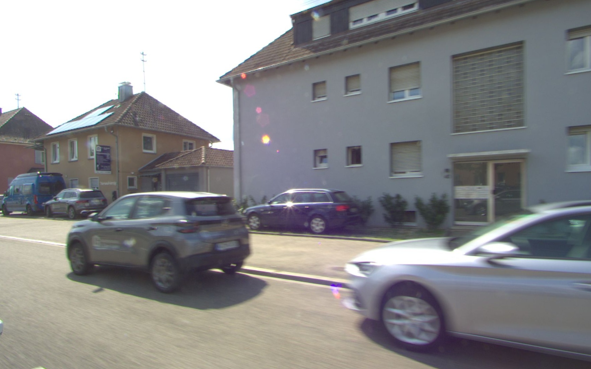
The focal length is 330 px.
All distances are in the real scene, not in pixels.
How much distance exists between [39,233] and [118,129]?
10.5 m

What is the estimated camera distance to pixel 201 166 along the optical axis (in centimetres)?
1901

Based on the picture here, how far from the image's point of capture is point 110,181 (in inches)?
880

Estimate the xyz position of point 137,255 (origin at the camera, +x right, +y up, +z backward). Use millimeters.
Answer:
(-2711, -1170, -5622)

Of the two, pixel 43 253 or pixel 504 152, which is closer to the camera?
pixel 43 253

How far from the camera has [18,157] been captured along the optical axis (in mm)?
34769

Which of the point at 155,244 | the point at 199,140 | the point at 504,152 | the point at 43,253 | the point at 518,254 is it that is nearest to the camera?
the point at 518,254

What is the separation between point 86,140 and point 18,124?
64.0 feet

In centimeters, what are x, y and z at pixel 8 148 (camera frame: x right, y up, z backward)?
(-2954, 353, -3411)

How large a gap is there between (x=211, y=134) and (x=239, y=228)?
2371 centimetres

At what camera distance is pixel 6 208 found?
23900 millimetres

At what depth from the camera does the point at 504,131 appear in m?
10.6

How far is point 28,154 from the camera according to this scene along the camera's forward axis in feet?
117

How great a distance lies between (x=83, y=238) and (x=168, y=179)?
1489 centimetres

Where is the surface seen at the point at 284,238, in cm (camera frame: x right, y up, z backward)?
(-35, -161, -1028)

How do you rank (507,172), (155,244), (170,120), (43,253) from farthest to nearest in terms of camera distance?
1. (170,120)
2. (507,172)
3. (43,253)
4. (155,244)

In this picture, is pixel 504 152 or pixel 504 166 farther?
pixel 504 166

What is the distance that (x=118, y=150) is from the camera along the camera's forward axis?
21808 millimetres

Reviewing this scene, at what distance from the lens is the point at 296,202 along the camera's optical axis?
11.3 meters

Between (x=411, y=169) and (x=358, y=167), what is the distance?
6.48 ft

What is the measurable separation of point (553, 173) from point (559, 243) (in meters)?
7.81

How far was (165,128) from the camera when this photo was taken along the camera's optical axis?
24135 mm

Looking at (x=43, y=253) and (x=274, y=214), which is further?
(x=274, y=214)
